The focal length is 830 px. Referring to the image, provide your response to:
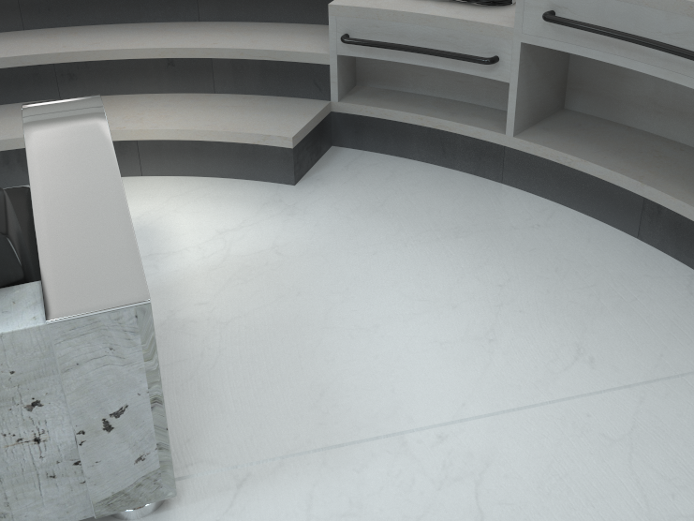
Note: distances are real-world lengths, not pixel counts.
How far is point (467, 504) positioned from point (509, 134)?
1.38 m

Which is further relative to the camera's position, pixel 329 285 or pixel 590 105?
pixel 590 105

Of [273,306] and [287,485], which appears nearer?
[287,485]

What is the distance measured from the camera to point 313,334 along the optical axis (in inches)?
80.5

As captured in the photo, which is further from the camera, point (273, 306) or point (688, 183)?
point (688, 183)

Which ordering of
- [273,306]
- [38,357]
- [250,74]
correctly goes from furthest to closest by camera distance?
[250,74], [273,306], [38,357]

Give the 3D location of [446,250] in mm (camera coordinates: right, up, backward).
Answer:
(283, 29, -2372)

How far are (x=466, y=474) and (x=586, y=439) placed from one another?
272mm

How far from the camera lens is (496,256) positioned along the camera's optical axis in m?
2.34

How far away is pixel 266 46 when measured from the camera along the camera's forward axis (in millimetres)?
2933

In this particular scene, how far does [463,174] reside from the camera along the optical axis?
2.80m

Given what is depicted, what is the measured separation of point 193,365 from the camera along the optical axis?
6.38ft

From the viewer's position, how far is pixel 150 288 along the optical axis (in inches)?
87.8

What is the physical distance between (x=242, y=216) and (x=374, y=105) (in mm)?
670

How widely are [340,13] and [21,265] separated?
1.81 meters

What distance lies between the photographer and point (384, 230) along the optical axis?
8.14 feet

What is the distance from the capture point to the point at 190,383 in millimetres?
1890

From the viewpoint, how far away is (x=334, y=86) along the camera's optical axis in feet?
9.50

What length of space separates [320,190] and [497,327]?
0.89 metres

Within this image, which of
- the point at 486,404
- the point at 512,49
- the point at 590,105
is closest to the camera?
the point at 486,404

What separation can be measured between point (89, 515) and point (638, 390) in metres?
1.16

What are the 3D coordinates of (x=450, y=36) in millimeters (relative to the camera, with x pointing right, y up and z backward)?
(331, 713, -2607)

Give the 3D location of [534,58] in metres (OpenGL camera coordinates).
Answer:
(0.58, 0.63, -2.56)
